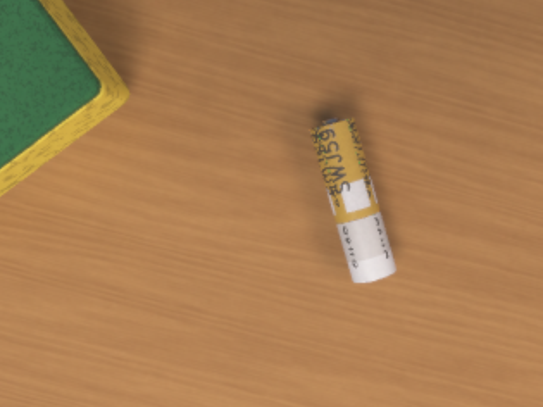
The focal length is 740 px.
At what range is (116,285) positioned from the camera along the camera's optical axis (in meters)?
0.247

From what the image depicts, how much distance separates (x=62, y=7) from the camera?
0.757ft

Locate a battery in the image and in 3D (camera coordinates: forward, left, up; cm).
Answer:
(352, 199), at (22.5, -2.5, 0.1)

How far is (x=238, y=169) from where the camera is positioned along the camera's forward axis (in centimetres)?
24.1

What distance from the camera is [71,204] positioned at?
0.245 metres

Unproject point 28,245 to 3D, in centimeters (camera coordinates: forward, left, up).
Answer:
(24.8, 7.8, -1.4)

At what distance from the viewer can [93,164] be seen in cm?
24.4

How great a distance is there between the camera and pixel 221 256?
0.244m

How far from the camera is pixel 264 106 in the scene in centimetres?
23.9

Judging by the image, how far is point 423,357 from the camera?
0.793 feet
